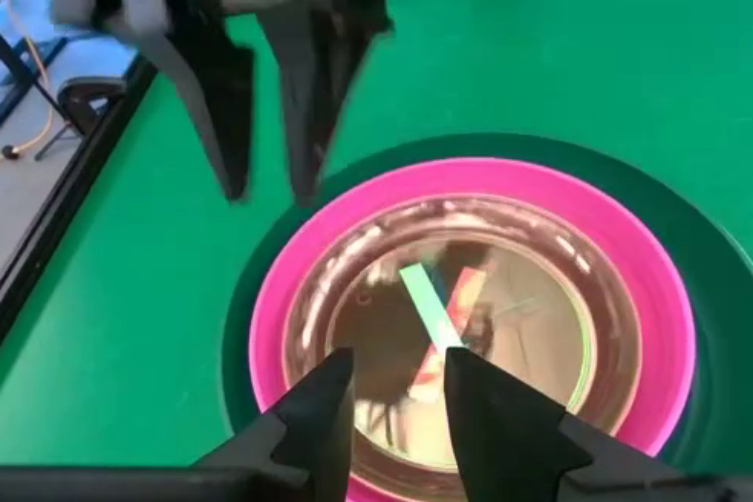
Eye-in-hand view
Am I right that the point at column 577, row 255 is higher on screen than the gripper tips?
Yes.

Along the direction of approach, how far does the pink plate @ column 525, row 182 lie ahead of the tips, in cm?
16.9 centimeters.

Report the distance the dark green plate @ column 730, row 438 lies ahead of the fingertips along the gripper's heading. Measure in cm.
6.0 centimeters.

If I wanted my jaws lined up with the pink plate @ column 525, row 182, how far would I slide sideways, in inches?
Right: 3.2 inches.

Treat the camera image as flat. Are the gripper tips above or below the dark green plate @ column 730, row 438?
Above.

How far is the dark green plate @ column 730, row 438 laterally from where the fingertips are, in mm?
Right: 135 millimeters.

